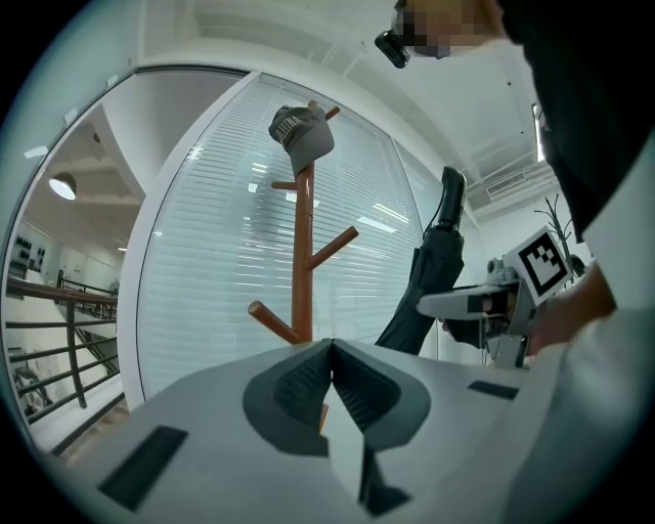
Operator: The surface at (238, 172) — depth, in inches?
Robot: 14.3 inches.
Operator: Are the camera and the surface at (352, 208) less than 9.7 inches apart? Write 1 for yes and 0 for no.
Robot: 0
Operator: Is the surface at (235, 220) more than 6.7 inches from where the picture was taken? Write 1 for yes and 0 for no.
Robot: 1
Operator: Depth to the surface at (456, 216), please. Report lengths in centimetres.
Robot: 17.6 centimetres.
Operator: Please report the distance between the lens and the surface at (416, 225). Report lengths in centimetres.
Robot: 75.8 centimetres.
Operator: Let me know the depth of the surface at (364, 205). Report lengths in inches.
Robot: 22.9 inches.
